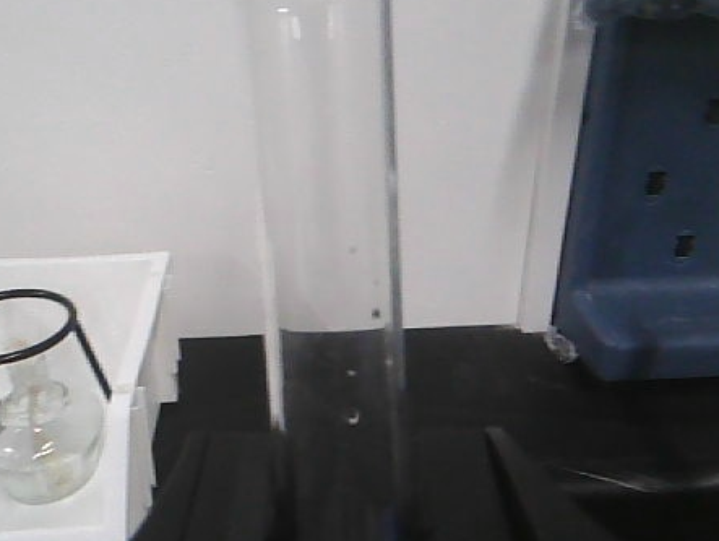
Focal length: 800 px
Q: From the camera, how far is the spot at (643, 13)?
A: Approx. 504 millimeters
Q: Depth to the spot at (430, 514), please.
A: Approx. 92 millimeters
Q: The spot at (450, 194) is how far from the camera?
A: Approx. 651 millimeters
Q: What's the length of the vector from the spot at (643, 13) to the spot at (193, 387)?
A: Approx. 411 millimeters
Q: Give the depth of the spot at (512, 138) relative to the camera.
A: Approx. 632 millimeters
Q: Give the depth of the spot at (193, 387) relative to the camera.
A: Approx. 628 millimeters
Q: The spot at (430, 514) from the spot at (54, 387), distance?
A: Approx. 459 millimeters
